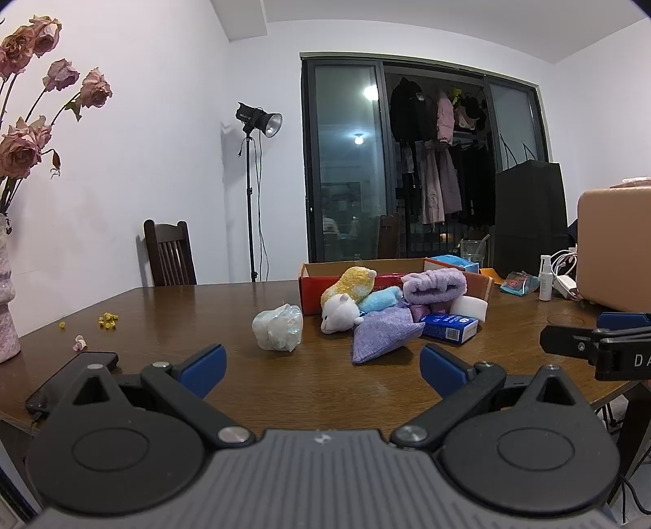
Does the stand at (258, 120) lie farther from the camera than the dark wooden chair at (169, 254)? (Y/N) Y.
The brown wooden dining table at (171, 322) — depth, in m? 0.53
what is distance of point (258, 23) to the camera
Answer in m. 1.75
